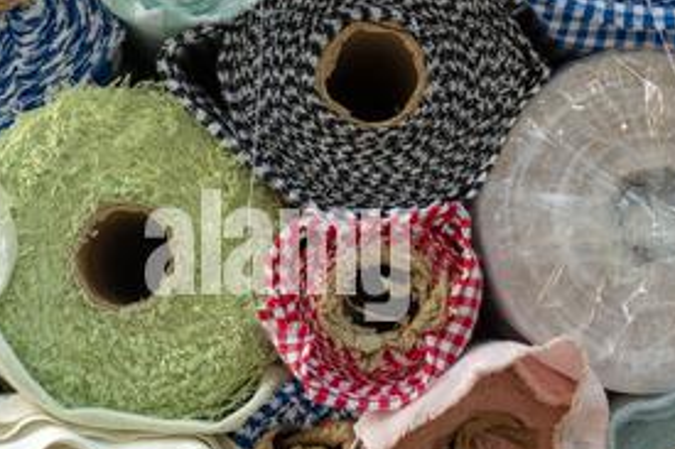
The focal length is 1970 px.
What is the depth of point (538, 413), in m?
0.804
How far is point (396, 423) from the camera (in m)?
0.804
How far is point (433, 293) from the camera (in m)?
0.811
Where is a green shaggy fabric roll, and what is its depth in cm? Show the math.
Pixel: (109, 251)
Opposite edges: (74, 89), (177, 418)
Size in the image = √((177 - 74)² + (418 - 89)²) = 345 px
Physical size ≈ 14.6 cm
Distance from the camera = focal length × physical size / size in the image = 1970 × 14.6 / 345 = 83.4 cm
